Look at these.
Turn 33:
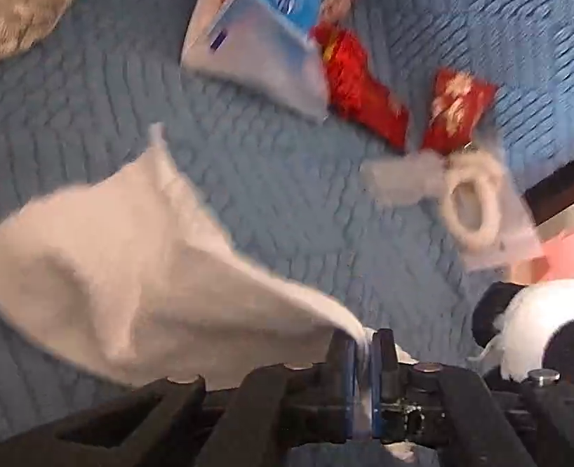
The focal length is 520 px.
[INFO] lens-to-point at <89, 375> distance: 17.6 cm
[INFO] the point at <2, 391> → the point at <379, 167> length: 25.7 cm
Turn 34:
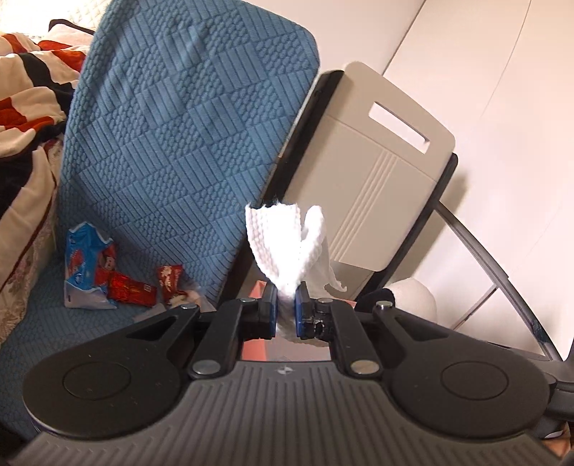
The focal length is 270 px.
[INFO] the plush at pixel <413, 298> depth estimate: 20.2 cm
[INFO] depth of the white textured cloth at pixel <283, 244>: 15.5 cm
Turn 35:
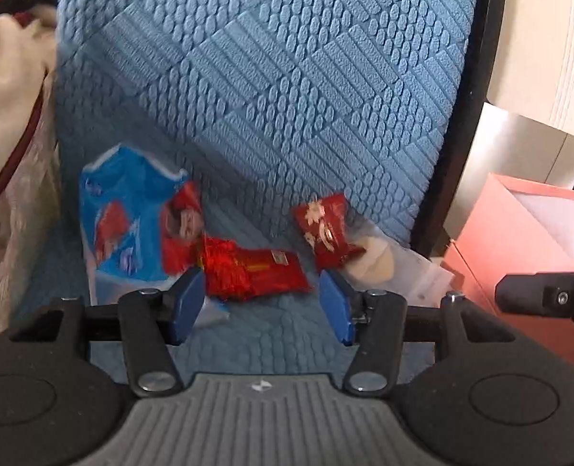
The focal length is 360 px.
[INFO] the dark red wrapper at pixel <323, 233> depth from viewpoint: 32.6 cm
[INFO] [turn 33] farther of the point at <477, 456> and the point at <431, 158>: the point at <431, 158>
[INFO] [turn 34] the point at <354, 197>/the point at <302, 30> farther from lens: the point at <354, 197>
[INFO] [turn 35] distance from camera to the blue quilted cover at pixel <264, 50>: 25.3 cm
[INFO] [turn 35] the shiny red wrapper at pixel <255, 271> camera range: 29.8 cm
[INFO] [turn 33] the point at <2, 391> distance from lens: 16.2 cm
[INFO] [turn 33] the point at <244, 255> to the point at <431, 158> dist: 18.8 cm
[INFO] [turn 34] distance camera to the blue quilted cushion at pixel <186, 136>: 36.4 cm
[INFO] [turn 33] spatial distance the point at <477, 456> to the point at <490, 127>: 36.6 cm
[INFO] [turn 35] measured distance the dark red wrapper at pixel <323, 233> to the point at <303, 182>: 5.0 cm
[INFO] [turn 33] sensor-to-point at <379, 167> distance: 33.4 cm
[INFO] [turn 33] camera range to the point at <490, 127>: 38.7 cm
